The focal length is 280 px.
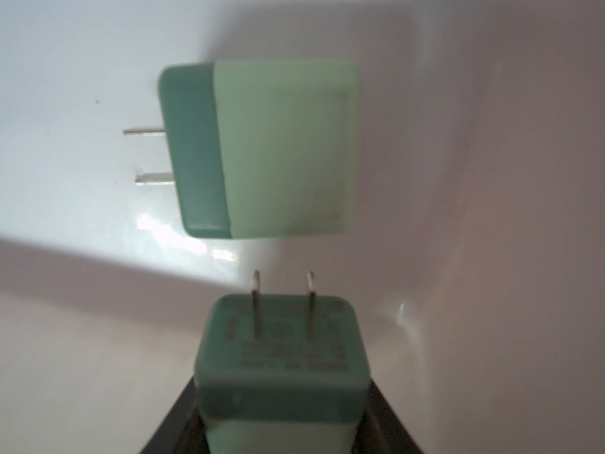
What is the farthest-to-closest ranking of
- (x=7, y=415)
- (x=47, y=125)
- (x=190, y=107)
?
(x=7, y=415)
(x=47, y=125)
(x=190, y=107)

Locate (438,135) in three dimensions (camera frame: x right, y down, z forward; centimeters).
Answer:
(4.3, -2.7, 9.1)

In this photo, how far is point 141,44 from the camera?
0.077m

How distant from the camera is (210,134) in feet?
0.205

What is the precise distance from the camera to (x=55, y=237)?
4.07 inches

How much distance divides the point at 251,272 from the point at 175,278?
0.108 feet

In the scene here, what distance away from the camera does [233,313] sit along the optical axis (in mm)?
70

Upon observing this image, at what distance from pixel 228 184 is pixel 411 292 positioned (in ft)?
0.282

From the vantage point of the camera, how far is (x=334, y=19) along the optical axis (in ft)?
0.253

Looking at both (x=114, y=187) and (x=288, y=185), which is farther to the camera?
(x=114, y=187)

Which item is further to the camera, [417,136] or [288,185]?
[417,136]

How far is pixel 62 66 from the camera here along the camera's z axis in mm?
78

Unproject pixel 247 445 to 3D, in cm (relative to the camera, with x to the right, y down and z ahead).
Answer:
(-1.4, 5.1, 7.0)

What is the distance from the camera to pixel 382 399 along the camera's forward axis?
0.254 ft

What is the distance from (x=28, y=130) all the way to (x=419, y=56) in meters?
0.129

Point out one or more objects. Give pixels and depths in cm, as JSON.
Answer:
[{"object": "held plug", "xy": [281, 357], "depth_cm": 6.3}]

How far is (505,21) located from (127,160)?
0.122 meters

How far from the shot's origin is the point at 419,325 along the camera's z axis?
123mm
